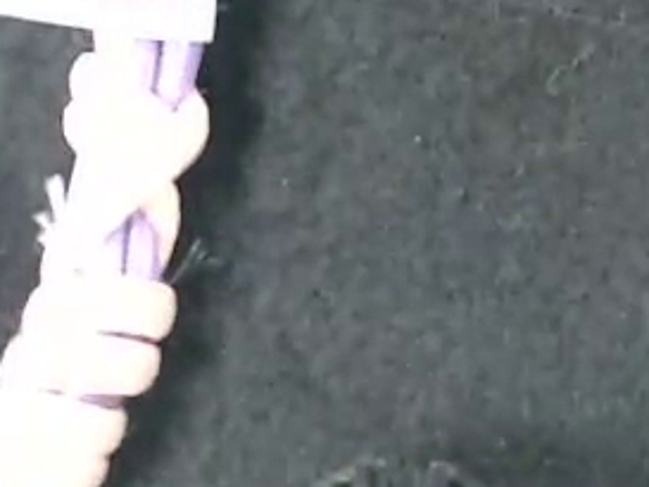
Question: Estimate how far from the lens point (112, 338) is.
a) 5.1 in b) 3.0 in
Answer: a) 5.1 in

Question: Let me know the depth of point (476, 359).
a) 13.9 in b) 8.7 in c) 5.5 in
Answer: c) 5.5 in

Question: How much is the distance from point (628, 210) to point (476, 359)?
a) 0.6 in b) 1.1 in
Answer: b) 1.1 in

Question: How far off is point (217, 257) from point (129, 226)?
Answer: 0.6 in

Question: So how far away from us is point (217, 257) in this picture?
a) 5.6 in b) 11.4 in c) 2.7 in d) 1.3 in
Answer: a) 5.6 in

